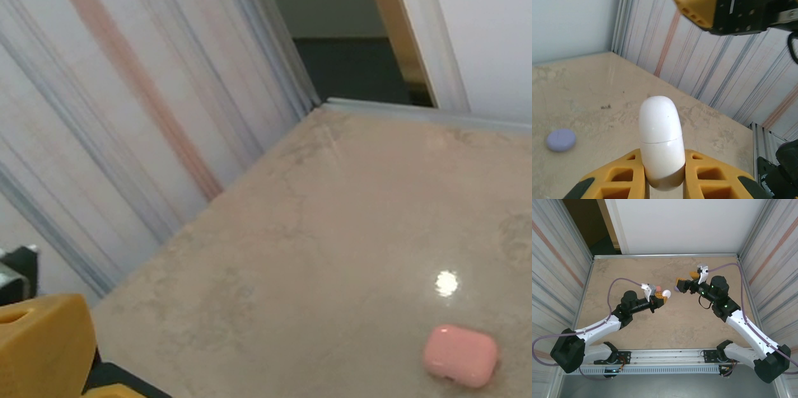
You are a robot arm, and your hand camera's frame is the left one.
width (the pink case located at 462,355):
5.8 centimetres
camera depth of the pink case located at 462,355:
41.2 centimetres
